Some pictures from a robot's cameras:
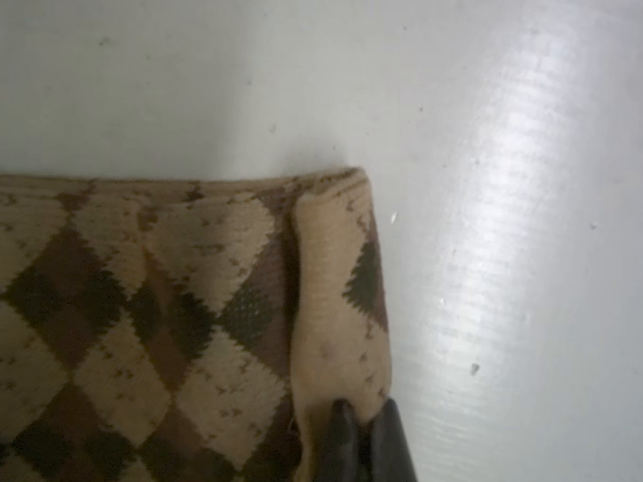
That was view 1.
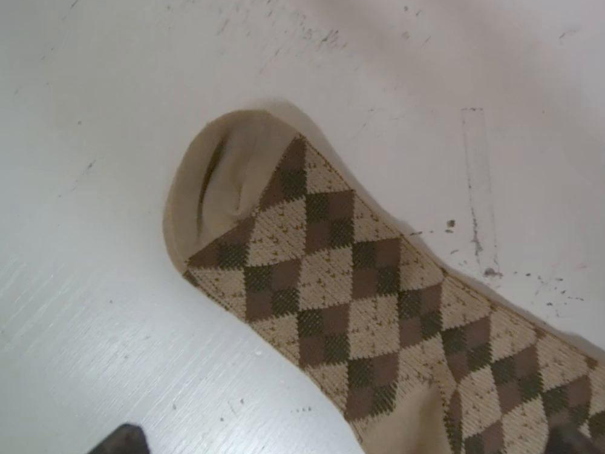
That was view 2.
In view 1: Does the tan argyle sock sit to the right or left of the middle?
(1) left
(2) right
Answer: 1
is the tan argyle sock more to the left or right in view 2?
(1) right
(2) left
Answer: 1
